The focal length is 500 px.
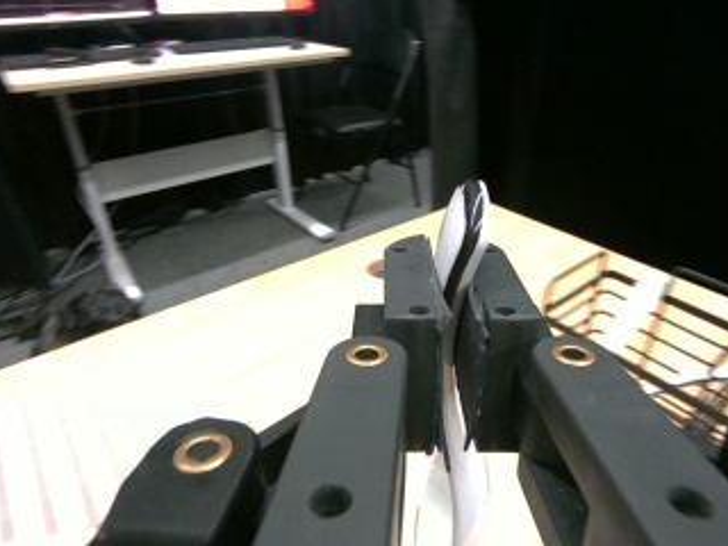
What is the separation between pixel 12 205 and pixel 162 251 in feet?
1.91

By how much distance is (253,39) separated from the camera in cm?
185.2

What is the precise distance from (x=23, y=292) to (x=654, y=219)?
6.801 feet

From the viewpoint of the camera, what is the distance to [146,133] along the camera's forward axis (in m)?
2.03

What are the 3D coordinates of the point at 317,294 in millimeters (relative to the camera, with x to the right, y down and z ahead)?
(-52, 25, 567)

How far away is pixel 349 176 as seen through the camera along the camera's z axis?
259.5 centimetres

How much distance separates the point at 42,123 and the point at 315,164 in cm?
111.5

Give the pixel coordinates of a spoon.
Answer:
(462, 244)

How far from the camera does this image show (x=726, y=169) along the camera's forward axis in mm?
926

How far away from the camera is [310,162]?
8.098 feet

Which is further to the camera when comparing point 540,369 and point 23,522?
point 23,522

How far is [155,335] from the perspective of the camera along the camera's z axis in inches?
20.38

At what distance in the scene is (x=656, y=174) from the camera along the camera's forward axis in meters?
1.07

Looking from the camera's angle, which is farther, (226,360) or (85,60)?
(85,60)

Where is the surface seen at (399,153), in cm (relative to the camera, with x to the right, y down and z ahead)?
(20.0, -66.2, 273.3)

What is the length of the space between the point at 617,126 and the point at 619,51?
0.17 metres

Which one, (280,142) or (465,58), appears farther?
(280,142)

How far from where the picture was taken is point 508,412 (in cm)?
8.6
